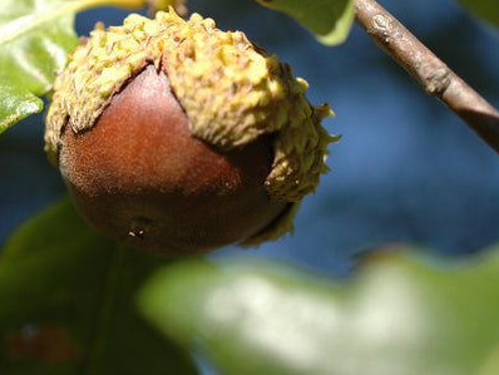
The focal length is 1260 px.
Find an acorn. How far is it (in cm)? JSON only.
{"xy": [183, 137], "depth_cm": 11.8}
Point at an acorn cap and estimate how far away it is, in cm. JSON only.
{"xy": [203, 94], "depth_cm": 11.8}
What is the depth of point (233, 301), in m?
0.10
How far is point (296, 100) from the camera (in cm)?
12.3
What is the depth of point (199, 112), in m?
0.12
